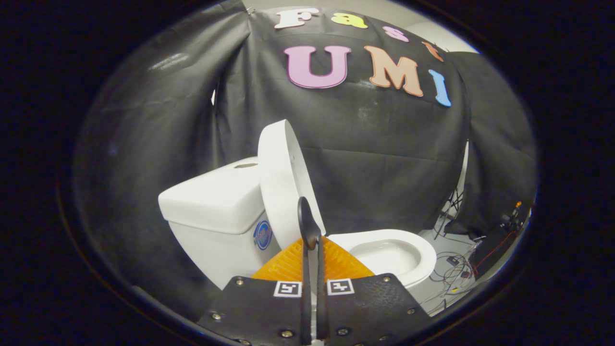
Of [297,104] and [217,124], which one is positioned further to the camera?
[297,104]

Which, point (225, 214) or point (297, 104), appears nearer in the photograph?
point (225, 214)

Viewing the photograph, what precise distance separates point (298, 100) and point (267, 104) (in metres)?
0.138

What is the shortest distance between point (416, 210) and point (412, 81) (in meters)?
0.854

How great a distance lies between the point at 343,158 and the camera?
68.7 centimetres

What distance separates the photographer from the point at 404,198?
741 mm

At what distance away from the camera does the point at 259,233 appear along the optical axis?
0.514 feet

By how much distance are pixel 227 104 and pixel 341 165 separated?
0.592 metres

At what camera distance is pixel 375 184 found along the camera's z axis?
72.0 centimetres

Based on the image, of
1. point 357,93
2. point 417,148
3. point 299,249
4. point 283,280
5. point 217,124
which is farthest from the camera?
point 417,148

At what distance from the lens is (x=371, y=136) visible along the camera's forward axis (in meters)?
0.662

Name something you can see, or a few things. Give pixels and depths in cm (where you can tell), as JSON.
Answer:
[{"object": "white tank", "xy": [215, 202], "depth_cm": 12.7}, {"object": "white toilet lid", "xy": [281, 182]}]

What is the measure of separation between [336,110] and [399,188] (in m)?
0.538

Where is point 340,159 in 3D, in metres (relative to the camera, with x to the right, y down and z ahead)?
(0.132, -0.100, 0.687)

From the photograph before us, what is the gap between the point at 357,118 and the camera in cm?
64.0

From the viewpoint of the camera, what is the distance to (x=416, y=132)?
2.145 ft

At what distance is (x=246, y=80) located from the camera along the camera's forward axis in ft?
1.757

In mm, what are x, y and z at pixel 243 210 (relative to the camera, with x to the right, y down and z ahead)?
(-64, 34, 137)
